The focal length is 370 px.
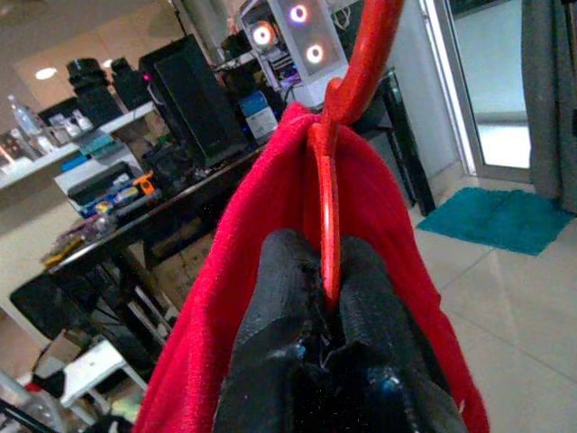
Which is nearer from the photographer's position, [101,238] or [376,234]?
[376,234]

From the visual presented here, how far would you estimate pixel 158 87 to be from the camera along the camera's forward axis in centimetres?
112.5

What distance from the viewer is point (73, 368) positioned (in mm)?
1210

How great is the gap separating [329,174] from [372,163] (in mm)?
45

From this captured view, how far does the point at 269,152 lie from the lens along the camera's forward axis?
0.377 feet

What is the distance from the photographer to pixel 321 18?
1.196 meters

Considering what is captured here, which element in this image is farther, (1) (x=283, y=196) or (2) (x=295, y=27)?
(2) (x=295, y=27)

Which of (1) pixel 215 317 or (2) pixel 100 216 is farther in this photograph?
(2) pixel 100 216

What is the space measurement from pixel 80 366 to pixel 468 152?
5.562ft

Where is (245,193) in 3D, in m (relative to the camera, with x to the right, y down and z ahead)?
(-0.013, -0.006, 0.108)

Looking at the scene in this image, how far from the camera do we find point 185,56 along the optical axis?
1.117m

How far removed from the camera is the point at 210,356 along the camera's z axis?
0.275ft

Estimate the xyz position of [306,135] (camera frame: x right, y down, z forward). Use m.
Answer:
(0.005, -0.024, 0.111)

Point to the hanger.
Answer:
(326, 225)

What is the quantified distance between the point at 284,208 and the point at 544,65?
114.4 cm

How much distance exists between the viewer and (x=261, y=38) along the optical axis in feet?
4.687

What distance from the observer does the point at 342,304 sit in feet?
0.217

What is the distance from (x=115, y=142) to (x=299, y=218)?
139.8 cm
